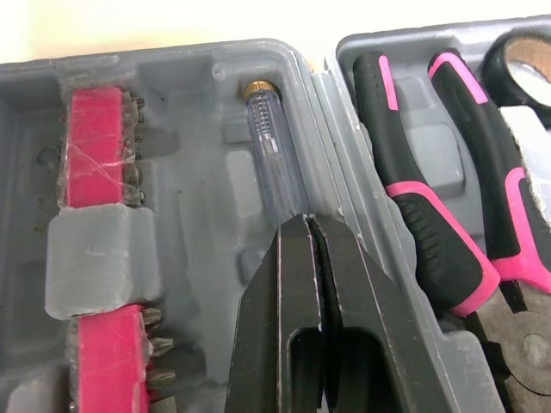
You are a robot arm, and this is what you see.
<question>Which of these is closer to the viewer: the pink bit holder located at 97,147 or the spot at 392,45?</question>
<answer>the pink bit holder located at 97,147</answer>
